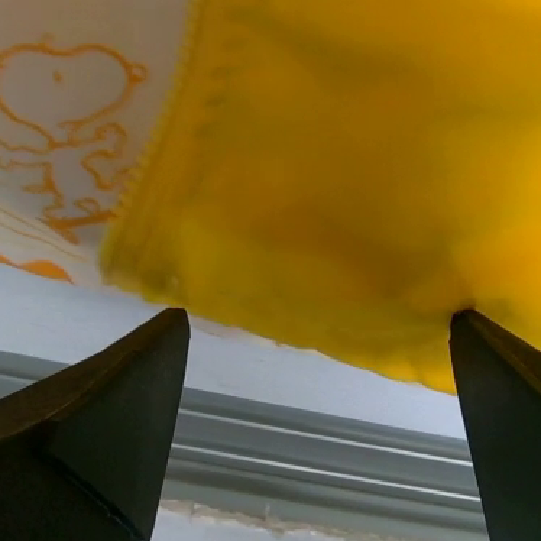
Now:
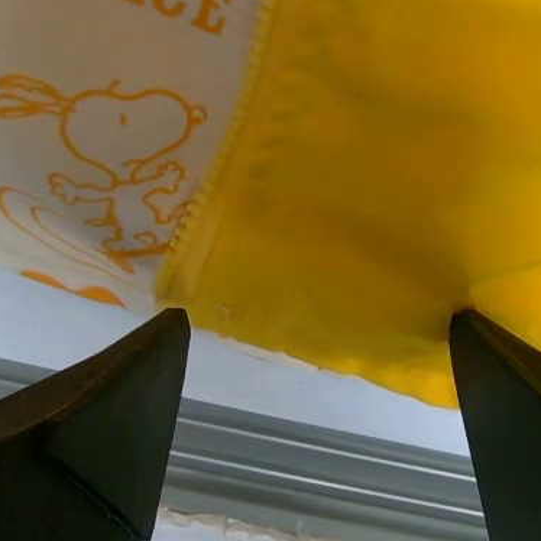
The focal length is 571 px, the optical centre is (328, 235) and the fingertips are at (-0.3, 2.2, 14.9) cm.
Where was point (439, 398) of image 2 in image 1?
[402, 373]
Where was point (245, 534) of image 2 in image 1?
[211, 519]
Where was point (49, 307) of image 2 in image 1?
out of view
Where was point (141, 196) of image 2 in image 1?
[79, 159]
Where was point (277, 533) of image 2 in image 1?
[244, 517]
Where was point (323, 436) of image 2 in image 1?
[286, 416]
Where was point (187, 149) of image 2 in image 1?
[127, 110]
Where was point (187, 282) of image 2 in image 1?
[133, 252]
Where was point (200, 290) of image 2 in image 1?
[147, 261]
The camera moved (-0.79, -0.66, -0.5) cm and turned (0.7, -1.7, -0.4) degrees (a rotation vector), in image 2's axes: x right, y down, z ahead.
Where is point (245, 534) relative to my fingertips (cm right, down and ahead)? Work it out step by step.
Match in image 1: (211, 519)
Lens distortion: small
Without the rotation = (211, 519) rotated by (-0.7, 1.7, 0.4) degrees = (226, 525)
Shift in x = 226 − 245 = -19 px
Pixels from centre = 226 − 328 = -102 px
Depth = (focal length × move right − pixels from centre × move ahead) / shift = (571 × (-0.79) − (-102) × (-0.5)) / (-19) = (-451.09 − 51) / (-19) = -502.09 / (-19) = 26.4 cm
Right of the camera ≈ -3.9 cm
Down from the camera ≈ 14.0 cm
From the fingertips = (right, down, depth) − fingertips = (-3.9, 14.0, 26.4) − (-0.3, 2.2, 14.9) = (-3.6, 11.8, 11.5) cm
Between the fingers? no
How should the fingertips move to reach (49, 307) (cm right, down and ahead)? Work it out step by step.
Match in image 1: out of view, so can't triangulate
Depth by eye ≈ 18.4 cm
Right of the camera = (x − centre x) × depth / focal length = (49 − 328) × 18.4 / 571 = -9.0 cm
Down from the camera = (y − centre y) × depth / focal length = (307 − 235) × 18.4 / 571 = 2.3 cm
From the fingertips = (right, down, depth) − fingertips = (-9.0, 2.3, 18.4) − (-0.3, 2.2, 14.9) = (-8.7, 0.1, 3.5) cm
Between the fingers? no
